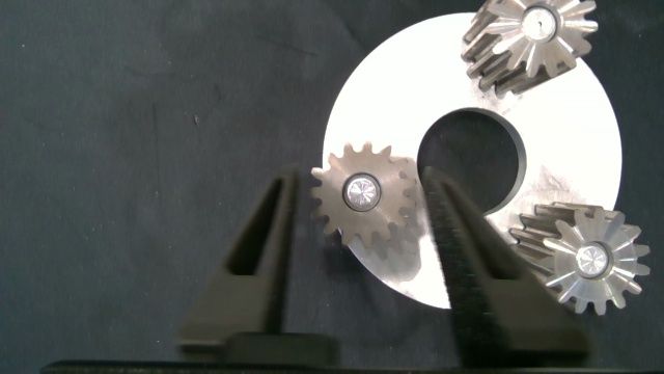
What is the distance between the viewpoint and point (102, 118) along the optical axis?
169 millimetres

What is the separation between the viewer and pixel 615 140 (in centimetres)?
15.7

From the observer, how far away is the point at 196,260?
16.9 centimetres

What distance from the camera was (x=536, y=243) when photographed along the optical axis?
139 mm

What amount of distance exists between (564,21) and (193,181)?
17.6cm

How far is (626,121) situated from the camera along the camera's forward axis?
16.5 centimetres

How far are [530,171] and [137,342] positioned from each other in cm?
21.1

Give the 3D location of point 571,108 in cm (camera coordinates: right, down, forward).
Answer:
(11.3, -3.7, 15.7)

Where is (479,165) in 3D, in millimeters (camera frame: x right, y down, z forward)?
(73, -10, 167)

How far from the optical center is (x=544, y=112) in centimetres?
15.8

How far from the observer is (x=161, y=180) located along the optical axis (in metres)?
0.169

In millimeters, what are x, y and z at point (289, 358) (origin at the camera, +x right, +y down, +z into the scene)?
(-8, 31, 60)

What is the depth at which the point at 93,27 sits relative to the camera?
0.555 feet

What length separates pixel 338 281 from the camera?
169 millimetres

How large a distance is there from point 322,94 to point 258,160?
0.046m

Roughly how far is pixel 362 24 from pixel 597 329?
0.193 m

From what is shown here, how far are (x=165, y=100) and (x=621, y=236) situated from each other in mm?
211

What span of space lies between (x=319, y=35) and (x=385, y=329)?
151 millimetres

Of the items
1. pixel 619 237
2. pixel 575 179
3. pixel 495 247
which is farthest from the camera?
pixel 575 179

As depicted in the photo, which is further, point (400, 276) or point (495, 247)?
point (400, 276)

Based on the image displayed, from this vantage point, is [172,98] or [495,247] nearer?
[495,247]

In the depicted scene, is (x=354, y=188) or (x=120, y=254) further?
(x=120, y=254)

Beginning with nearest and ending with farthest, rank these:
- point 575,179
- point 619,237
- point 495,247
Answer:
point 495,247, point 619,237, point 575,179
